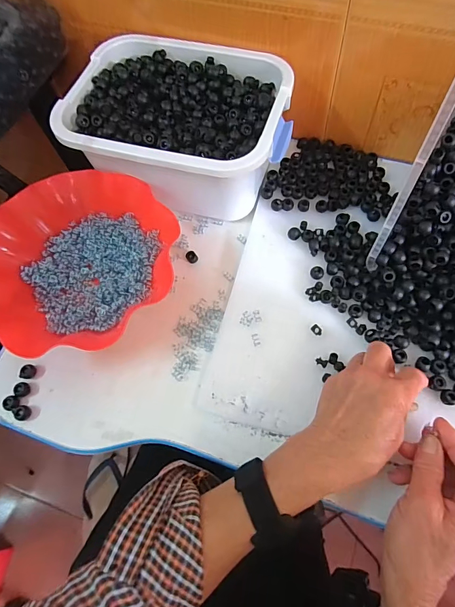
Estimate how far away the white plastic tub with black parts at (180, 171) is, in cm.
47.2
